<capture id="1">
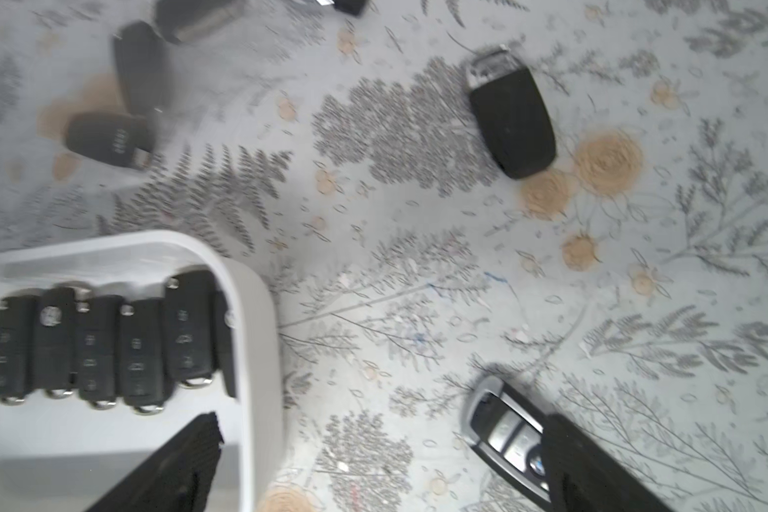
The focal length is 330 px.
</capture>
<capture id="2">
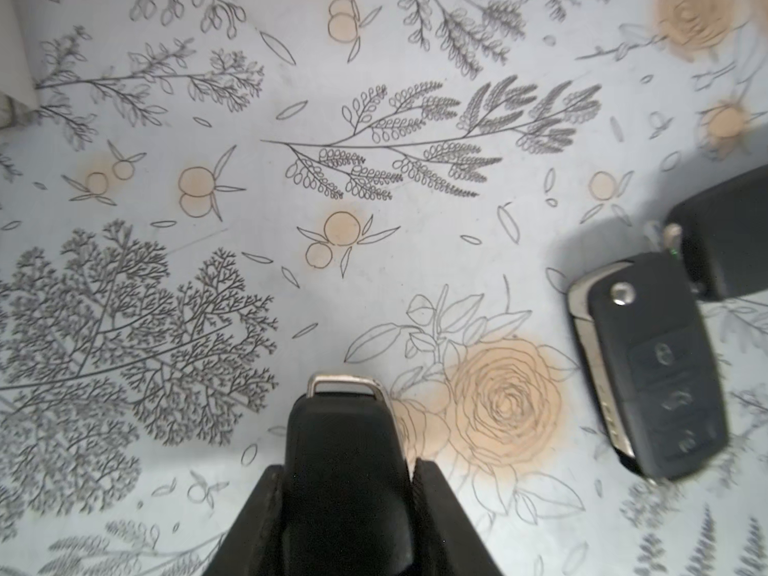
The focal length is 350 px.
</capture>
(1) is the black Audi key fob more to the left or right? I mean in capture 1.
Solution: right
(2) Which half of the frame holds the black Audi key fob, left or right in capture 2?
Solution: right
